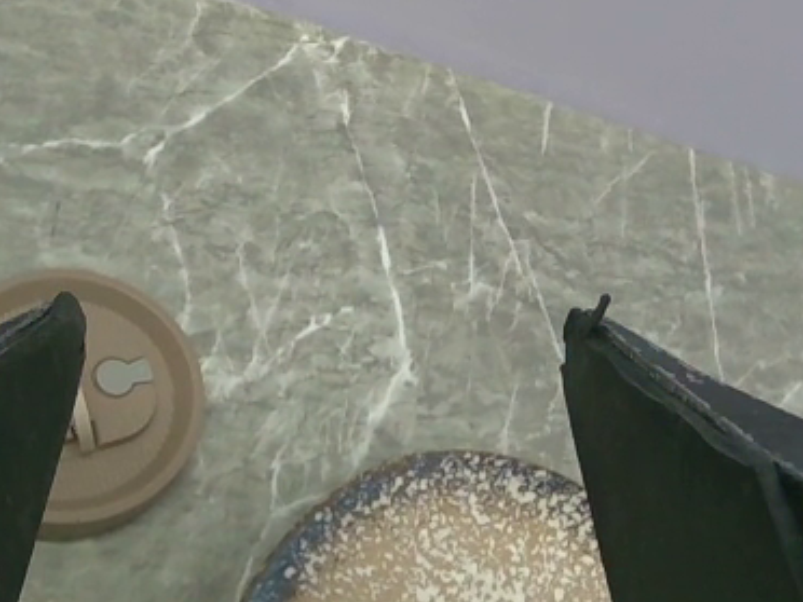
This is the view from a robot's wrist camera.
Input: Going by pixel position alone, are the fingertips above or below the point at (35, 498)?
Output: Above
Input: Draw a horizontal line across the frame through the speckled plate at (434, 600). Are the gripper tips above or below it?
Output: Above
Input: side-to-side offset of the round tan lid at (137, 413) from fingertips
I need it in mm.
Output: Left 88 mm
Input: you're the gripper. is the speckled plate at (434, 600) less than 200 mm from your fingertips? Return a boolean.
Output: False
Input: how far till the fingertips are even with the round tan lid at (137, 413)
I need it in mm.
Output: 85 mm
